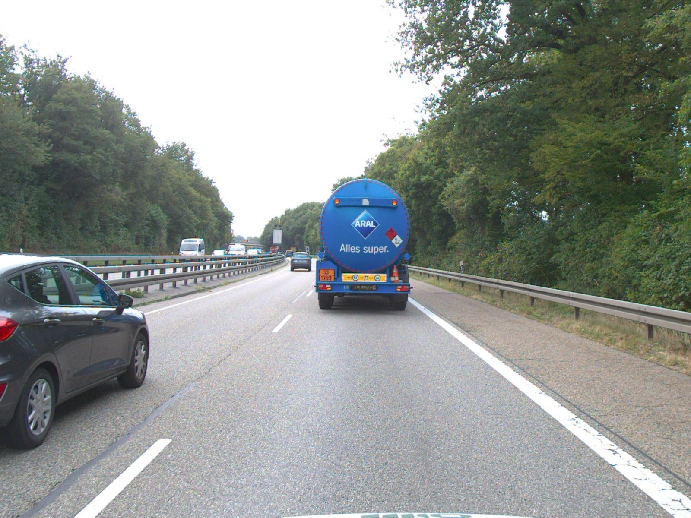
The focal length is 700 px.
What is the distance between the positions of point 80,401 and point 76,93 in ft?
187

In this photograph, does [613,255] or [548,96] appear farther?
[548,96]

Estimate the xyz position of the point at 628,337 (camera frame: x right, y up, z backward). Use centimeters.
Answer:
(510, -135, -1234)

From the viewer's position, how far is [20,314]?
5454mm

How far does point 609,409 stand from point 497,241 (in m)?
33.7

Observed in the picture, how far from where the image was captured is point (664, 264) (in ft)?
53.6

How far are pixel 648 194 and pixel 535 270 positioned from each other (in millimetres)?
11261

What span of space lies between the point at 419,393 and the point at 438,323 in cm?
780

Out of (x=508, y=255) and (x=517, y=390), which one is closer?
(x=517, y=390)

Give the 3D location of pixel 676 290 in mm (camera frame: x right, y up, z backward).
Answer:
(7655, -692, -15782)

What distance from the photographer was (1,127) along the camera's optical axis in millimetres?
49563

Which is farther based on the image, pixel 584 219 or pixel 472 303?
pixel 584 219

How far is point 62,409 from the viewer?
6630 millimetres

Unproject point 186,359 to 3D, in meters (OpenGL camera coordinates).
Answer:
(-2.27, -1.38, -10.11)

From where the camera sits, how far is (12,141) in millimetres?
49266

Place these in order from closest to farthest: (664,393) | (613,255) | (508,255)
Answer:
1. (664,393)
2. (613,255)
3. (508,255)

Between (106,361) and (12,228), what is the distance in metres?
49.6

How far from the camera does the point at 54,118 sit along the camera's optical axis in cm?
6118

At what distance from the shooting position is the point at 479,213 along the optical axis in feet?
135

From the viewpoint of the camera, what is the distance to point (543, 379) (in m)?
8.68

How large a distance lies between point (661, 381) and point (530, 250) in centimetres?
2432

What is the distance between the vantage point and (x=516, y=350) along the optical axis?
1136cm

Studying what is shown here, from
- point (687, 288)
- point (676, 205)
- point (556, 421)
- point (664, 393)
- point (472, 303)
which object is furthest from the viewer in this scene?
point (472, 303)
